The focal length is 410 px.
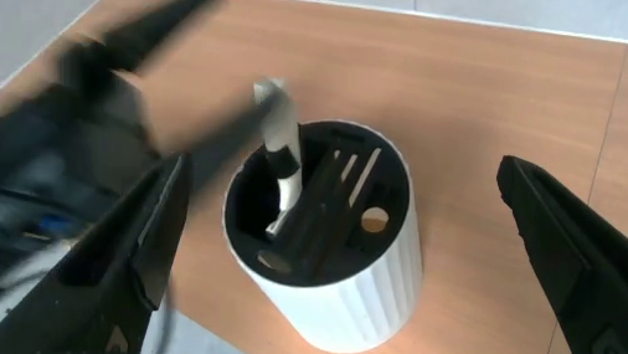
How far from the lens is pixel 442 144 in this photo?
0.563 metres

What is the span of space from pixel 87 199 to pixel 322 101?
0.493 metres

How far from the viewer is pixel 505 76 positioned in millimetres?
593

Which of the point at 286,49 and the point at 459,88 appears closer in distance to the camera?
the point at 459,88

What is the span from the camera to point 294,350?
0.455m

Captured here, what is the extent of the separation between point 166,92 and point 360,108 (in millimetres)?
398

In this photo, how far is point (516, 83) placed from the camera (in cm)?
58.1

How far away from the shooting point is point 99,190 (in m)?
0.220

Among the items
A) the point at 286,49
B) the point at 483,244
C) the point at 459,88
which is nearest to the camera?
the point at 483,244

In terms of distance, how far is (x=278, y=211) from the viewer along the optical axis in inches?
13.22

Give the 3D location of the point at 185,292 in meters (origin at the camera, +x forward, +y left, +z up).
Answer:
(0.530, 0.168, -0.150)

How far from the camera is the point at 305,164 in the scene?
0.350 meters

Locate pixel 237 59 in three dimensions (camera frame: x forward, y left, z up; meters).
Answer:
(0.801, 0.151, 0.233)

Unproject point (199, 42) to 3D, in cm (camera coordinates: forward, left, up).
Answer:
(87.0, 24.7, 28.8)

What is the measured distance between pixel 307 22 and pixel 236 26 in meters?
0.163

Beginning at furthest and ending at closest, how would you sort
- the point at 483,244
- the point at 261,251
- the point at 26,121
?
the point at 483,244, the point at 261,251, the point at 26,121

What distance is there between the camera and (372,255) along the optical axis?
293mm

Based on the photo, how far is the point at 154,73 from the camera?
83.4cm

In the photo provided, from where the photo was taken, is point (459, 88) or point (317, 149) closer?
point (317, 149)

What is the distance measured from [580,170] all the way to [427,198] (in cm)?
18.6

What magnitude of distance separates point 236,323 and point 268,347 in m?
0.052

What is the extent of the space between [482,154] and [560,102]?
13.7 centimetres
